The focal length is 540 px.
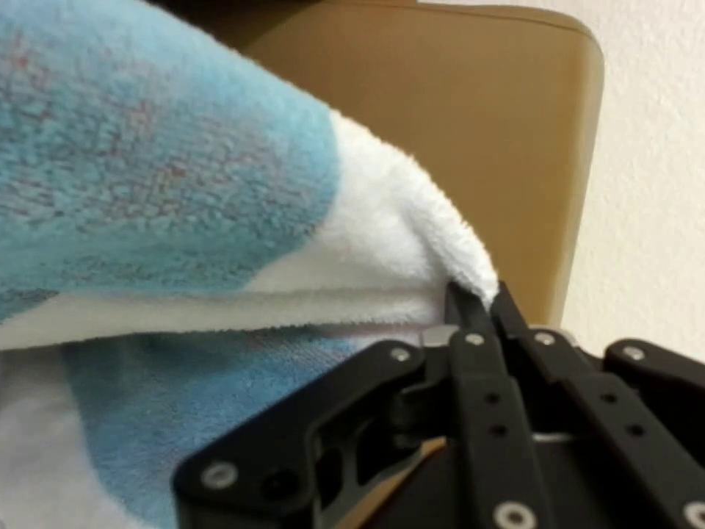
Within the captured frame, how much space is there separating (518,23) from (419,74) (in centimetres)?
7.4

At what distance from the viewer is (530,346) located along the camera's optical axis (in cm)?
12.4

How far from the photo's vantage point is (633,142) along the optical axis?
0.468 meters

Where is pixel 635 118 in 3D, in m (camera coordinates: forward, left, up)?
(0.463, -0.250, 0.129)

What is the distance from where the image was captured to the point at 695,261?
0.479 metres

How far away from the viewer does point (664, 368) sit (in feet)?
0.363

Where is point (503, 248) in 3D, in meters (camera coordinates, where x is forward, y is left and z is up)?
(0.377, -0.107, 0.011)

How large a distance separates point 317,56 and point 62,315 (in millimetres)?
280

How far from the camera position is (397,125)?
0.370 m

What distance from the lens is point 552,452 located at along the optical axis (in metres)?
0.091

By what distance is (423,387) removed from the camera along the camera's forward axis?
0.120m

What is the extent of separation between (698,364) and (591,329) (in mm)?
444

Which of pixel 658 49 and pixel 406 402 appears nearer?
pixel 406 402

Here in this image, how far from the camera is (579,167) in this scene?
0.372 m

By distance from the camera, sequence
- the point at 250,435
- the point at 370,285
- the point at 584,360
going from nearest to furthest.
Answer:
the point at 250,435, the point at 584,360, the point at 370,285

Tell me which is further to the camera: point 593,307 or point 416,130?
point 593,307
